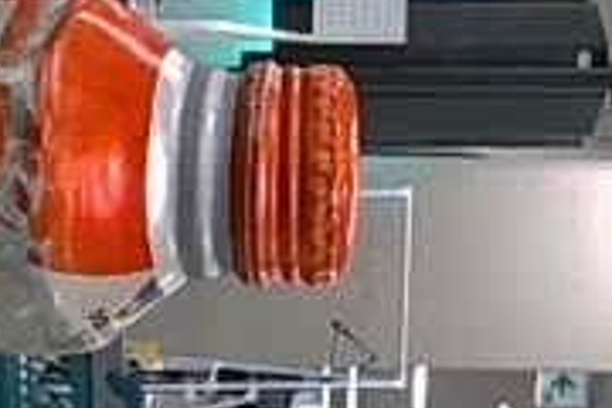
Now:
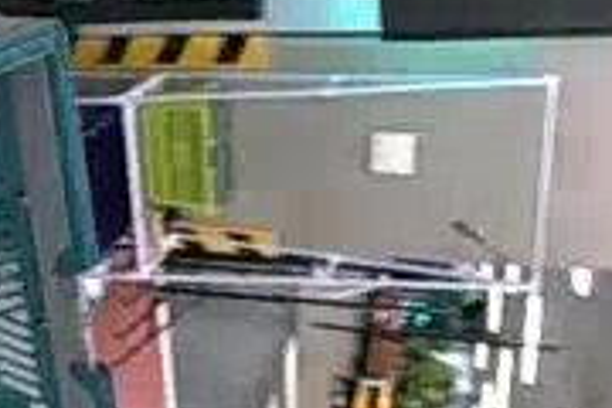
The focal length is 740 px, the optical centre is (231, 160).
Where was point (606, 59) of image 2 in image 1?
[449, 176]
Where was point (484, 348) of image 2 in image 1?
out of view
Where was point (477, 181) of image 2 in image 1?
[344, 287]
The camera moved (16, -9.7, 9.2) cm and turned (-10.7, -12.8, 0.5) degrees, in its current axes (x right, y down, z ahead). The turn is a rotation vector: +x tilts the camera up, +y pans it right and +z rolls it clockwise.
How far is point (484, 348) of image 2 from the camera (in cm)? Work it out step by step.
Same point in image 1: out of view, so can't triangulate
Depth by eye ~ 780.5 cm
